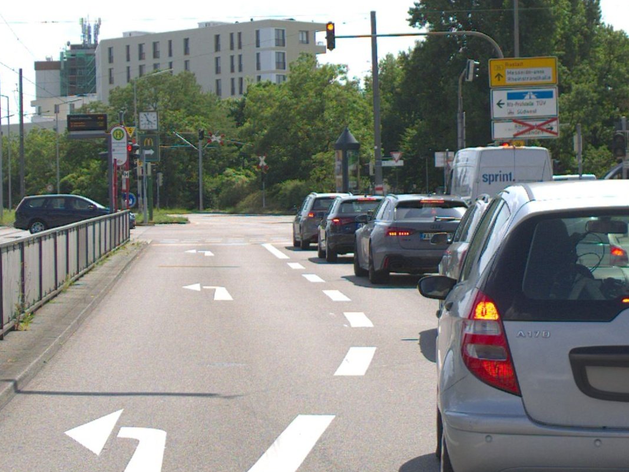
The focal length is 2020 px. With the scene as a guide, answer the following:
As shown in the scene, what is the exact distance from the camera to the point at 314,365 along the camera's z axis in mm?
17837

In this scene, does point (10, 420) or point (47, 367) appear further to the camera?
point (47, 367)

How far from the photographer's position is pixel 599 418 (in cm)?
818

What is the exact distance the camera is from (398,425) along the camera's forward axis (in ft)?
43.8

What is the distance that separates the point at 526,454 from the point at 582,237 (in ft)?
3.00

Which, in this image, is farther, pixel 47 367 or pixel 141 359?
pixel 141 359

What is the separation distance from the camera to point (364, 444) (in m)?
12.4

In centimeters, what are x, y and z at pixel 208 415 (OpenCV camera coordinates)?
(-73, 122, 1383)

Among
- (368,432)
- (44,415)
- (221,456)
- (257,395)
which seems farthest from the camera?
(257,395)

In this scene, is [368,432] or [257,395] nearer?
[368,432]

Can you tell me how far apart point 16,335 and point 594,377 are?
37.7 ft

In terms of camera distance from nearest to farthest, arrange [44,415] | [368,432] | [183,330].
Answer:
[368,432] < [44,415] < [183,330]

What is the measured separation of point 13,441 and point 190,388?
3.56m

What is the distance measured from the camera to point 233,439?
1247 cm

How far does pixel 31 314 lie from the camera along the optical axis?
20515 millimetres

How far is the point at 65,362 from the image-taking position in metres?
17.8

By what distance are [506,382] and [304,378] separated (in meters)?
7.90

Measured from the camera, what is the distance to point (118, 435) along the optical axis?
1268cm

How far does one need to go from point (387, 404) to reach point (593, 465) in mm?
6606

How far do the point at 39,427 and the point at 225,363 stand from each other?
5167mm

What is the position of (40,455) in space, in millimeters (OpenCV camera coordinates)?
(-1584, 1261, 11644)

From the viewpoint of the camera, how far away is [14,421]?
13.2 meters

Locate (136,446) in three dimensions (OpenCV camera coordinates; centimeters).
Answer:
(-107, 126, 1213)
